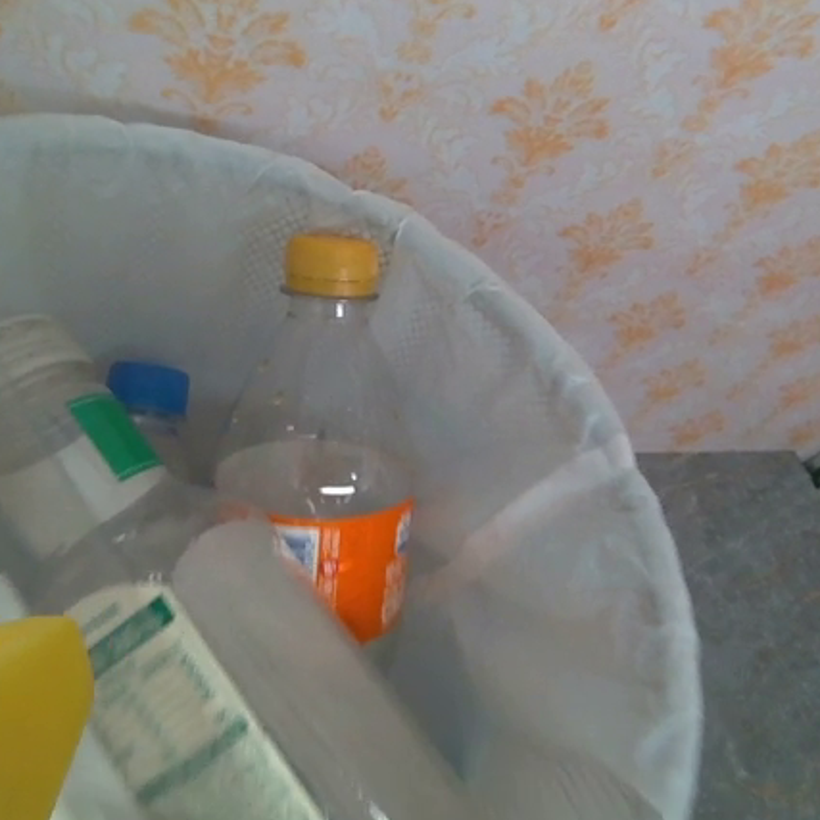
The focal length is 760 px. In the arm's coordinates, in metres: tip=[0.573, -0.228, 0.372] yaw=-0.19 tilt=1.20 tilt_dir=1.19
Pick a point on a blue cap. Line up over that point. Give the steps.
Blue cap: at (148, 386)
Going straight down, the gripper lands at: (250, 817)
Offset right in the picture ≈ -0.054 m
Offset up in the picture ≈ 0.140 m
Picture right, in the arm's axes = (cos(yaw), sin(yaw)) = (cos(-0.19), sin(-0.19)) = (0.982, -0.189)
Picture up, in the arm's axes = (-sin(yaw), cos(yaw)) = (0.189, 0.982)
Move = offset right × picture right + offset up × picture up = -0.054 × (0.982, -0.189) + 0.140 × (0.189, 0.982) = (-0.027, 0.148) m
New position = tip + move = (0.573, -0.228) + (-0.027, 0.148) = (0.546, -0.080) m
Distance to move = √((-0.027)² + 0.148²) = 0.150 m
Lined up to begin with (within 0.02 m)? 0.150 ≥ 0.02, so no
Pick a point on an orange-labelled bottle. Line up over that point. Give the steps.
Orange-labelled bottle: at (329, 469)
Going straight down, the gripper lands at: (250, 817)
Offset right in the picture ≈ 0.008 m
Offset up in the picture ≈ 0.099 m
Picture right, in the arm's axes = (cos(yaw), sin(yaw)) = (cos(-0.19), sin(-0.19)) = (0.982, -0.189)
Picture up, in the arm's axes = (-sin(yaw), cos(yaw)) = (0.189, 0.982)
Move = offset right × picture right + offset up × picture up = 0.008 × (0.982, -0.189) + 0.099 × (0.189, 0.982) = (0.027, 0.096) m
New position = tip + move = (0.573, -0.228) + (0.027, 0.096) = (0.600, -0.132) m
Distance to move = √(0.027² + 0.096²) = 0.100 m
Lined up to begin with (within 0.02 m)? 0.100 ≥ 0.02, so no
